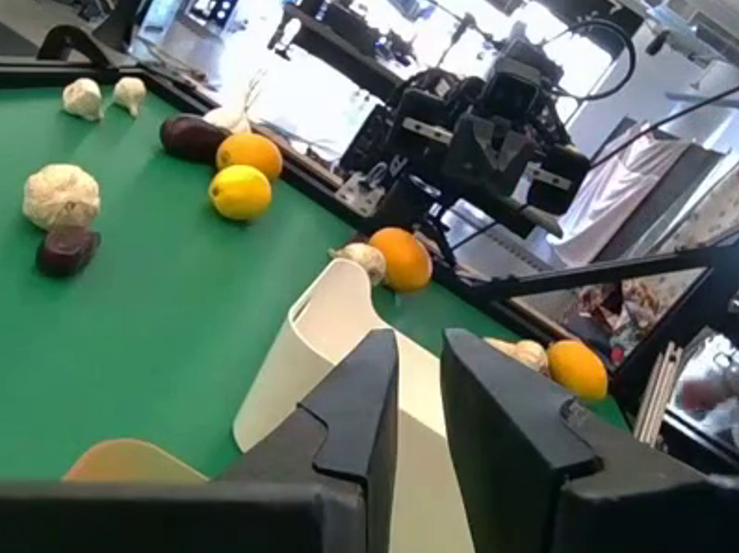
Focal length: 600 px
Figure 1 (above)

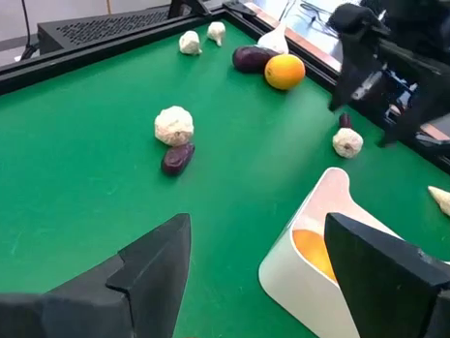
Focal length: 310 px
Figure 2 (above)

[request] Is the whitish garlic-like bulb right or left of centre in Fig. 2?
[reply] Right
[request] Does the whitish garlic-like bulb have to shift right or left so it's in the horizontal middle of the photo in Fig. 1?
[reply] Right
